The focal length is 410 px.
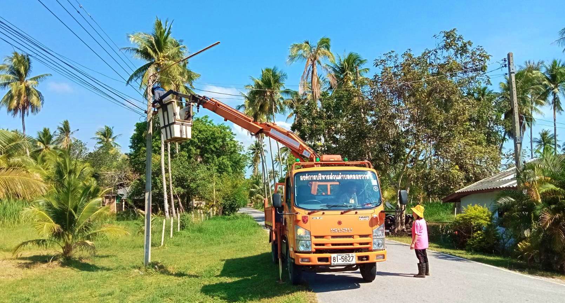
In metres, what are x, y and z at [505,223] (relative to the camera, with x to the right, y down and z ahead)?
(6.29, 2.04, 11.41)

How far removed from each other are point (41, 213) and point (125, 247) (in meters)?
5.41

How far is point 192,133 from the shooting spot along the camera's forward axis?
40.1 meters

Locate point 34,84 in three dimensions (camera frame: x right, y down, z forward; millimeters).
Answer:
(-24833, -6714, 40594)

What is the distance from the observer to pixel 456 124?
18688 millimetres

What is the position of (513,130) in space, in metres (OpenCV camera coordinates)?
(7.58, -0.68, 13.28)

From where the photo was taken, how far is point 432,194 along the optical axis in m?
22.5

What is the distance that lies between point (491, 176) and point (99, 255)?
19.6 metres

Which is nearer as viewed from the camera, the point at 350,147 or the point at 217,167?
the point at 350,147

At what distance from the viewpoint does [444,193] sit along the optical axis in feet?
70.3

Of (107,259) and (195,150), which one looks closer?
(107,259)

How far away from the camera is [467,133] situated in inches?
782

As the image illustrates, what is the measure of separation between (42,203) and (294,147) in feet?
27.8

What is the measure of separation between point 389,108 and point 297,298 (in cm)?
1393

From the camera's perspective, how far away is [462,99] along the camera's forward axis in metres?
18.7

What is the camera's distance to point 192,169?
123 ft

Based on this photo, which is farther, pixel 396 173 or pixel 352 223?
pixel 396 173

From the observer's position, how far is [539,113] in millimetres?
40969

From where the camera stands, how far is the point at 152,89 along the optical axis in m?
11.2

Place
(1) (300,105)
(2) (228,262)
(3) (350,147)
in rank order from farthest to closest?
(1) (300,105) → (3) (350,147) → (2) (228,262)

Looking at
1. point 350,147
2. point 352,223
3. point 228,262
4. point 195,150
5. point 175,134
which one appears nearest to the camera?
point 352,223

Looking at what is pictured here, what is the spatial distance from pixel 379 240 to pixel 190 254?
9.26 metres

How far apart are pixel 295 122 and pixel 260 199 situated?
49.3m
